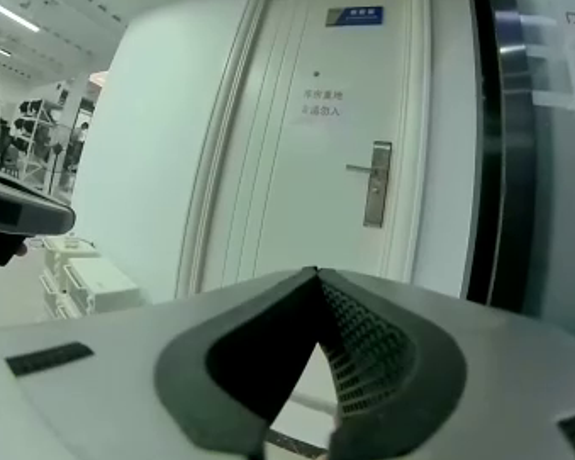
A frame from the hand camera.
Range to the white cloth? I can't answer that: there isn't a white cloth in the photo.
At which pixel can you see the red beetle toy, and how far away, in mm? I can't tell, because I don't see any red beetle toy.
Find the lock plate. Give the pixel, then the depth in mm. x=375, y=185, 966 mm
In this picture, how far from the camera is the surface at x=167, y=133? Roughly 1339 mm from the viewpoint.
